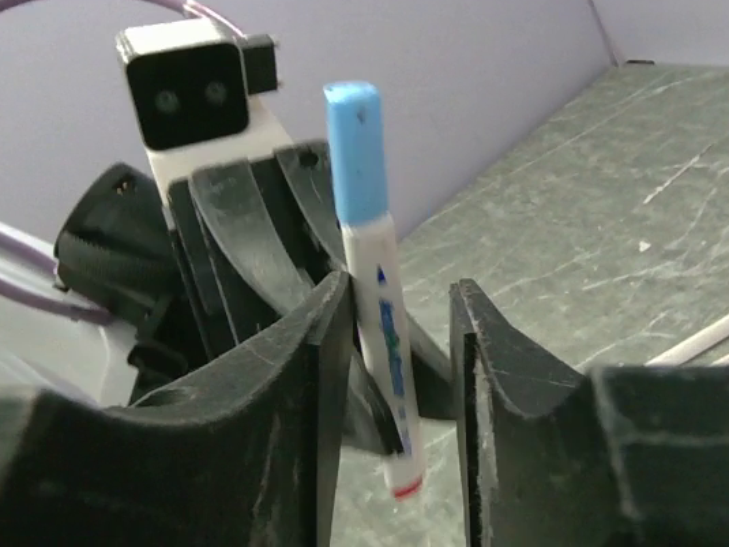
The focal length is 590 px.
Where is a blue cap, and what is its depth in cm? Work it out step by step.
Position in the image: (350, 96)
Endpoints: (351, 82), (362, 224)
Size in the image = √((362 − 351)² + (224 − 82)²) = 142 px
True size ≈ 3.2 cm
Depth = focal length × true size ÷ size in the image = 590 × 3.2 ÷ 142 = 13.3 cm
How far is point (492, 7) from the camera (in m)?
0.804
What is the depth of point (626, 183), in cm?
63.8
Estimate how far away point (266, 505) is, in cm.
6.9
